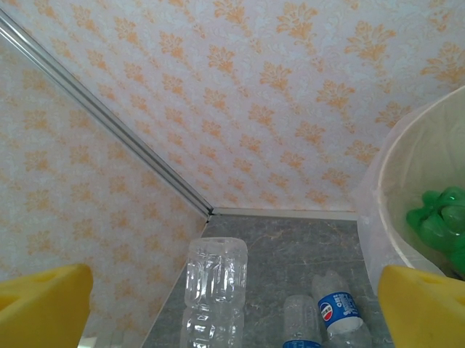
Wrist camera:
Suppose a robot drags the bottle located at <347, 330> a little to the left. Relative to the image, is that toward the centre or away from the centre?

toward the centre

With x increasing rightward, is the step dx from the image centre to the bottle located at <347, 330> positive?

yes

